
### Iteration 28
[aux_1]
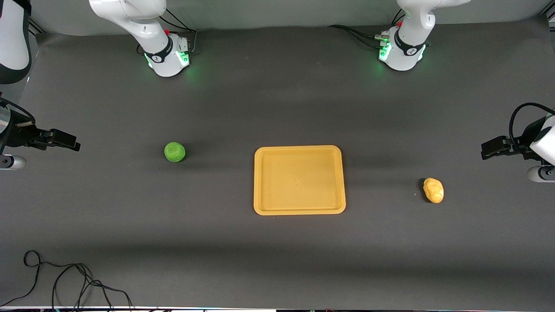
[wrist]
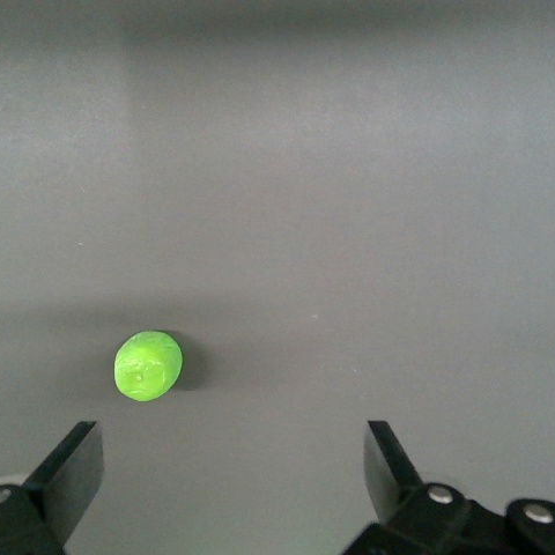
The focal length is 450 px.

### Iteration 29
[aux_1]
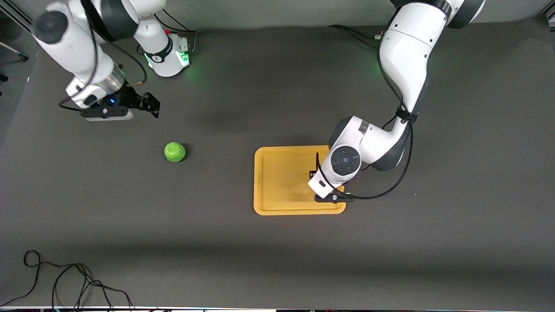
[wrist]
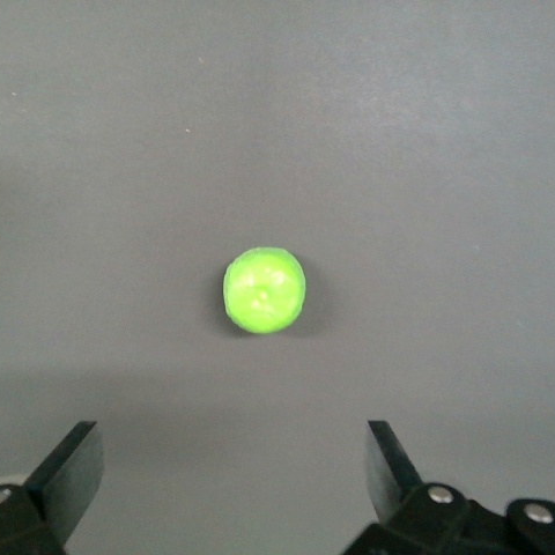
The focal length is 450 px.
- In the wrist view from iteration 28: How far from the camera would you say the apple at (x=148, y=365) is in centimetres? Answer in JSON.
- {"answer_cm": 48.9}
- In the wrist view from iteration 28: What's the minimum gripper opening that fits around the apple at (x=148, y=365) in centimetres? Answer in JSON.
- {"answer_cm": 8.5}
